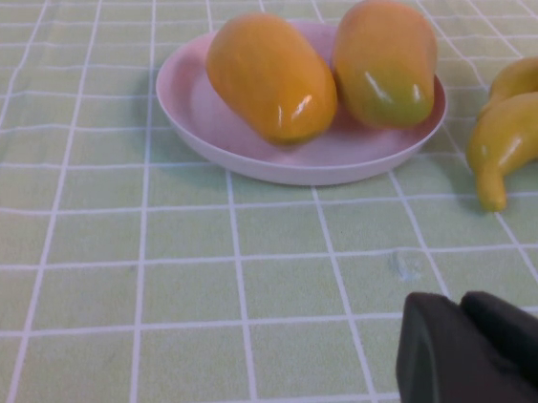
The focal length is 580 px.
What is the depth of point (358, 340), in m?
0.25
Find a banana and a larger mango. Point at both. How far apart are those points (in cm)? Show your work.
Banana: pixel (503, 144), depth ≈ 31.8 cm
Larger mango: pixel (267, 73), depth ≈ 33.0 cm
Gap across the image ≈ 13.5 cm
Depth gap = 33.0 - 31.8 = 1.2 cm
Straight-line distance = √(gap across the image² + depth gap²) = √(13.5² + 1.2²) = 13.6 cm
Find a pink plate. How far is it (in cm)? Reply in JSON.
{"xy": [350, 153], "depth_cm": 35.3}
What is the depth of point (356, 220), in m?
0.31
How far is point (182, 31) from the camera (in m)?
0.49
